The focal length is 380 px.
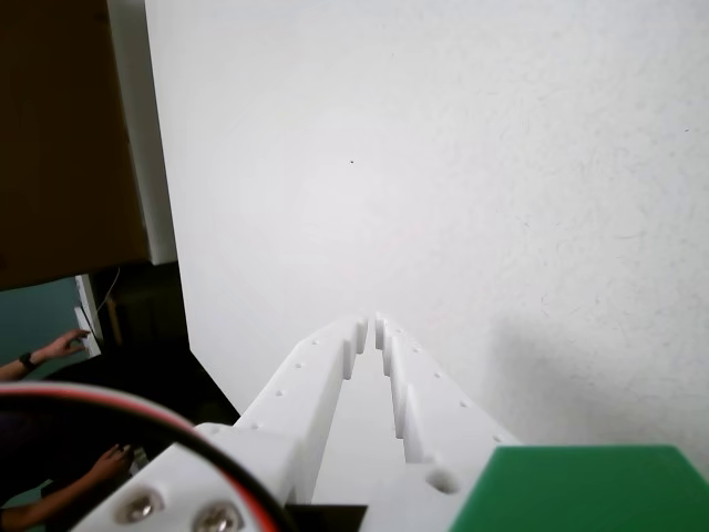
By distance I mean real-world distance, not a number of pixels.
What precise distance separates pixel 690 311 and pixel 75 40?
2.553 feet

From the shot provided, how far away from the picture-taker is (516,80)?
0.12 m

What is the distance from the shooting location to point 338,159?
191mm

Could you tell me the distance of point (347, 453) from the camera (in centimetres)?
26.1

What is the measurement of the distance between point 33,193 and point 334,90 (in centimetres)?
64.5

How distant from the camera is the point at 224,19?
24.2cm

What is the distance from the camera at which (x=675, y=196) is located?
0.319ft

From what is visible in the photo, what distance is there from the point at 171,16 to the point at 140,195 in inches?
18.03

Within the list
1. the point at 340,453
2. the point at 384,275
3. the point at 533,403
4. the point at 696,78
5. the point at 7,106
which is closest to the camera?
the point at 696,78

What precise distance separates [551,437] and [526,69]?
0.13 m

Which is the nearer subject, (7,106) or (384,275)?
(384,275)

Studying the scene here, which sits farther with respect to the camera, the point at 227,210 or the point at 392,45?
the point at 227,210

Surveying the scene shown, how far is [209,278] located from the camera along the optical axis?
38.3cm

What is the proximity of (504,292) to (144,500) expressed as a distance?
0.403 ft

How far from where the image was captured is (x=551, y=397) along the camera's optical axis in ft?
0.46

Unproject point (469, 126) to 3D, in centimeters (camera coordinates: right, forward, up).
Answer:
(4.1, 13.4, 5.0)

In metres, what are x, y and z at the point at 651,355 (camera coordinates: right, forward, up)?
(0.087, 0.111, -0.024)

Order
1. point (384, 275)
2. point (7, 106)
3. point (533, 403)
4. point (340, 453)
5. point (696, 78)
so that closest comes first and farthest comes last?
point (696, 78), point (533, 403), point (384, 275), point (340, 453), point (7, 106)

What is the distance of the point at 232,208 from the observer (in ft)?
0.99

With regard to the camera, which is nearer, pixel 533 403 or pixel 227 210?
pixel 533 403

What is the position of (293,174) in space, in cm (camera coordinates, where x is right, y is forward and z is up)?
(-3.5, 22.5, 5.7)

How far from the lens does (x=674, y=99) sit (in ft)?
0.30

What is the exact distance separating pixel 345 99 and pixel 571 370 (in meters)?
0.14
